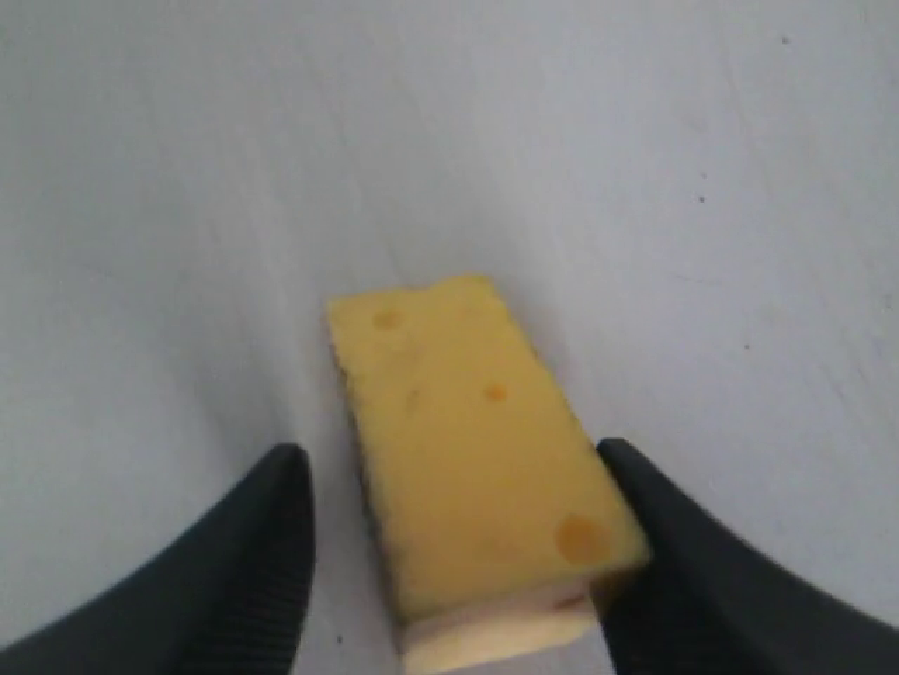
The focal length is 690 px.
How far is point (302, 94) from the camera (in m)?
0.150
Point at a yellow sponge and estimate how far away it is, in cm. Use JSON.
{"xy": [471, 452], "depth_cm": 10.2}
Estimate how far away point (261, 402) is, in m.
0.133
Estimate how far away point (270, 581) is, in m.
0.088
